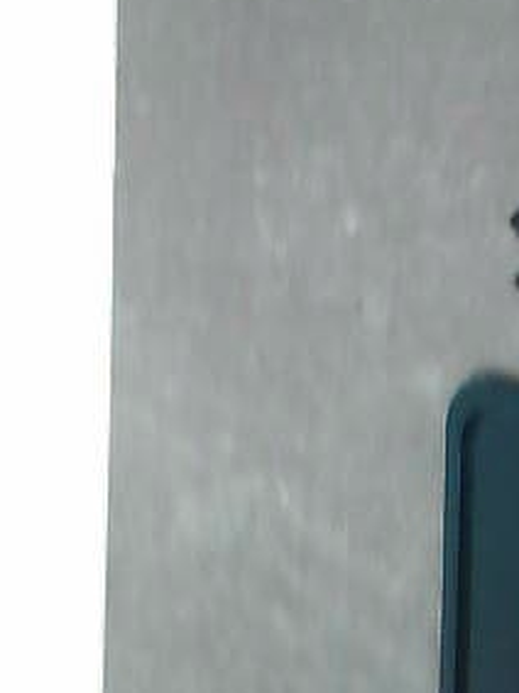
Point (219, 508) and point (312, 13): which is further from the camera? Probably point (219, 508).
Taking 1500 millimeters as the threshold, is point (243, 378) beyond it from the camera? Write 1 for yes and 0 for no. 0
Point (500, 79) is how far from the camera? Estimated at 416 millimeters.
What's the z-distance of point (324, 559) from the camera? Approximately 547 millimeters.
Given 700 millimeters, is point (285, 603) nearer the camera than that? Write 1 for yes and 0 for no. 1
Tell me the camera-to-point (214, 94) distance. Around 611 millimeters.
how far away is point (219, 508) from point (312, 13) 281 millimeters
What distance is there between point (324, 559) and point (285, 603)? That's roughly 49 millimeters.
